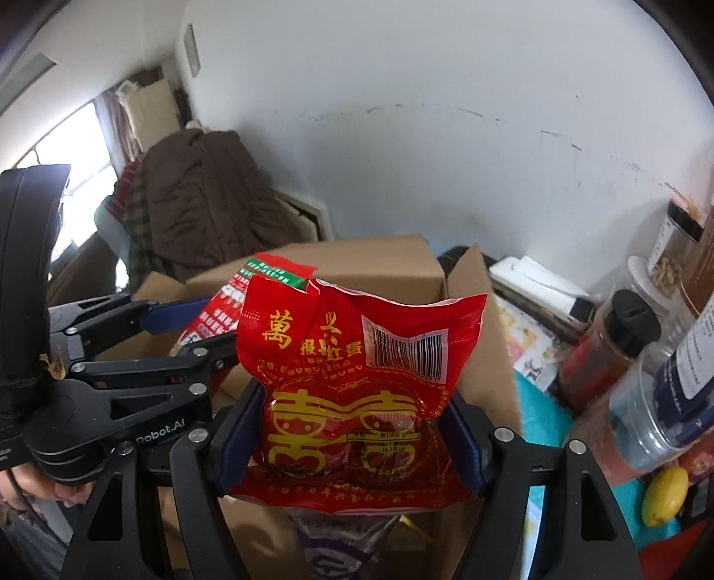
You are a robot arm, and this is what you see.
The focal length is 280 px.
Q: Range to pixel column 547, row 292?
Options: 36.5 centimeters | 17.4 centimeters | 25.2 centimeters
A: 25.2 centimeters
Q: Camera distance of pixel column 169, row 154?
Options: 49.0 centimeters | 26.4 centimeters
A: 49.0 centimeters
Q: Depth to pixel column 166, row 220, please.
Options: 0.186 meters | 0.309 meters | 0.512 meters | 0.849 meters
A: 0.512 meters
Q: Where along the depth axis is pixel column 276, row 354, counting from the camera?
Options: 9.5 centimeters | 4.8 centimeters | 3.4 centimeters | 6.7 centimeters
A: 9.5 centimeters
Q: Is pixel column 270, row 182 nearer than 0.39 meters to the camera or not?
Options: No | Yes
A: No
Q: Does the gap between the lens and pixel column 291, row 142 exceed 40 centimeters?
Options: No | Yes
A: Yes
